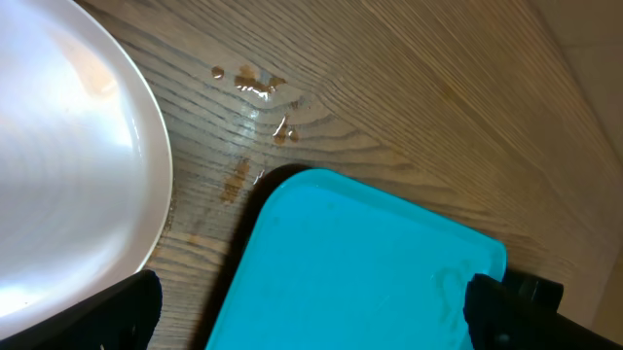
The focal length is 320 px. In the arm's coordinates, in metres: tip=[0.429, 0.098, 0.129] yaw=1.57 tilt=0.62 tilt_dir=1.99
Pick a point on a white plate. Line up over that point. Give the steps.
White plate: pixel (88, 174)
Where the gripper would land: (197, 187)
Gap right in the image ≈ -0.058 m
Gap up in the image ≈ 0.016 m
Image right, in the arm's axes = (cos(yaw), sin(yaw)) = (cos(1.57), sin(1.57)) = (0.001, 1.000)
Image up, in the arm's axes = (-sin(yaw), cos(yaw)) = (-1.000, 0.001)
Move = gap right × image right + gap up × image up = -0.058 × (0.001, 1.000) + 0.016 × (-1.000, 0.001) = (-0.016, -0.058) m
Target = tip + move = (0.429, 0.098) + (-0.016, -0.058) = (0.413, 0.040) m
Distance to move = √((-0.016)² + (-0.058)²) = 0.060 m
Lined up to begin with (within 0.02 m)? 0.060 ≥ 0.02, so no
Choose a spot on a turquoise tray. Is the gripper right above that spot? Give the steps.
Turquoise tray: pixel (360, 265)
Where the gripper would land: (197, 187)
Gap right in the image ≈ 0.146 m
Gap up in the image ≈ -0.096 m
Image right, in the arm's axes = (cos(yaw), sin(yaw)) = (cos(1.57), sin(1.57)) = (0.001, 1.000)
Image up, in the arm's axes = (-sin(yaw), cos(yaw)) = (-1.000, 0.001)
Move = gap right × image right + gap up × image up = 0.146 × (0.001, 1.000) + (-0.096) × (-1.000, 0.001) = (0.096, 0.146) m
Target = tip + move = (0.429, 0.098) + (0.096, 0.146) = (0.525, 0.244) m
Distance to move = √(0.096² + 0.146²) = 0.175 m
Lined up (within 0.02 m)? 0.175 ≥ 0.02, so no
